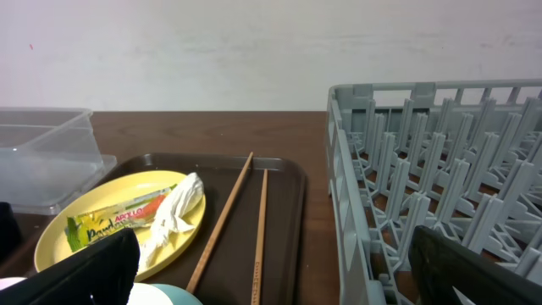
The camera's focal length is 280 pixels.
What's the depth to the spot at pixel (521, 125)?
The spot at pixel (521, 125) sits about 0.37 meters away.

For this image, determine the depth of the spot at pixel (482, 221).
Close to 0.22 meters.

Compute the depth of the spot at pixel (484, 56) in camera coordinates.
Approximately 0.48 meters.

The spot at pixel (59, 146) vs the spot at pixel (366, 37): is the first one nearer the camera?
yes

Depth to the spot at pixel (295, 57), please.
I'd say 0.54 meters.

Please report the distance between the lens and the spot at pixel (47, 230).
Estimated at 0.31 meters.

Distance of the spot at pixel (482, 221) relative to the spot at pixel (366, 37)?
Straight line: 0.39 meters.

